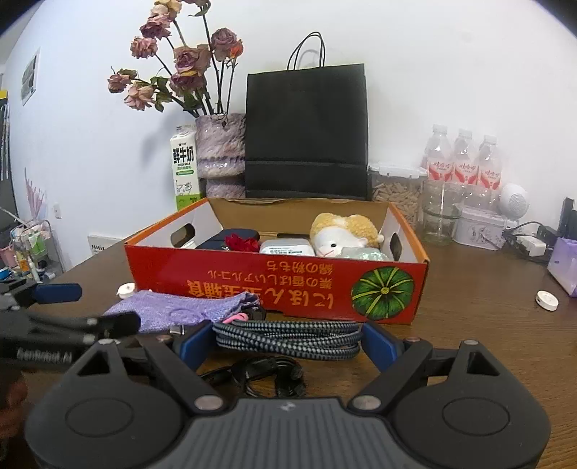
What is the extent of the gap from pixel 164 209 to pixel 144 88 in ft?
1.50

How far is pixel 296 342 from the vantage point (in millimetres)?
124

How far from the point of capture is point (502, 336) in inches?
8.49

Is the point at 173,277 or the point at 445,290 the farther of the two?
the point at 445,290

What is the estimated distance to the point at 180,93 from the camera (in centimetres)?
53.6

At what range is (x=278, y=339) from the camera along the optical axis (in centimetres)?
12.7

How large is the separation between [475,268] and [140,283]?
1.608 feet

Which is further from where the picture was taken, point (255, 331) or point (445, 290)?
point (445, 290)

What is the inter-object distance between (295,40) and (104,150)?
0.84m

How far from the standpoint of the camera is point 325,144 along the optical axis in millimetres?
486

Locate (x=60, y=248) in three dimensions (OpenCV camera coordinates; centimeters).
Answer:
(-148.7, -8.1, 126.9)

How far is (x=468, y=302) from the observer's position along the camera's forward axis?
0.913 ft

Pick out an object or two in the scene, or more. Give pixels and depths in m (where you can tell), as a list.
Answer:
- black cord (267, 373)
- coiled grey braided cable (288, 333)
- red cardboard box (273, 288): 0.260 m
- vase (220, 152): 0.549 m
- plush toy (343, 235): 0.345 m

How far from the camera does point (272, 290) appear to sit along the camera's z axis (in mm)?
261

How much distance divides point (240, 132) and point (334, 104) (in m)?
0.22

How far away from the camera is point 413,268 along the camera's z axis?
223 mm

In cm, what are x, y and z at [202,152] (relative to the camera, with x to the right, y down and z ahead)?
(-20.2, -24.9, 56.2)

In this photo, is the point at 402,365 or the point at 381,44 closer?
the point at 402,365
